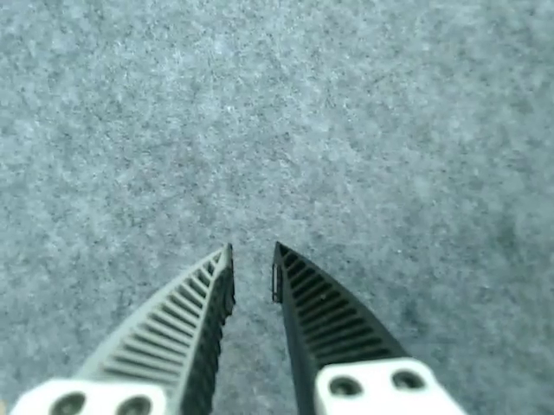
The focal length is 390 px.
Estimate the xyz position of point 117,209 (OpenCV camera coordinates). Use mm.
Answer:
(-55, -1, 134)

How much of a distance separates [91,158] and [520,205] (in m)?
0.149

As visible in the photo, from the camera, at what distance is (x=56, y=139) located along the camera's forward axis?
0.134 metres

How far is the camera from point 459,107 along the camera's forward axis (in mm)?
137

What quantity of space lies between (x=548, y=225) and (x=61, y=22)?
18.2cm

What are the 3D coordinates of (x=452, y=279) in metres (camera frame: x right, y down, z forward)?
(0.060, 0.023, 0.134)

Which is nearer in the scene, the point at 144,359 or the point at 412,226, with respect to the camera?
the point at 144,359

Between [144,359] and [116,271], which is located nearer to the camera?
[144,359]

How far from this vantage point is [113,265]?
13.4cm

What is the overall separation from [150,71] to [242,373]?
10.8cm

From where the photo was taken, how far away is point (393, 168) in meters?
0.135

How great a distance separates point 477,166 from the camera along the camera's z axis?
136 mm

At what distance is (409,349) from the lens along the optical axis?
13.3 cm

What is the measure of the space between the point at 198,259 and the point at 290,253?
0.034 metres

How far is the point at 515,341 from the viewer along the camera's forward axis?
134 millimetres

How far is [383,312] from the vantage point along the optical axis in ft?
0.439

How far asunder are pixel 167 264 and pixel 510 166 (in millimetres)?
124

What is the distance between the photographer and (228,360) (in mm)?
133

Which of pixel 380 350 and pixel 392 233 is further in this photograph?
pixel 392 233

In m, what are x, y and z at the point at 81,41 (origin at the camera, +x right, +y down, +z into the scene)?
(-0.066, -0.058, 0.134)

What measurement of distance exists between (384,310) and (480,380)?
0.041 meters
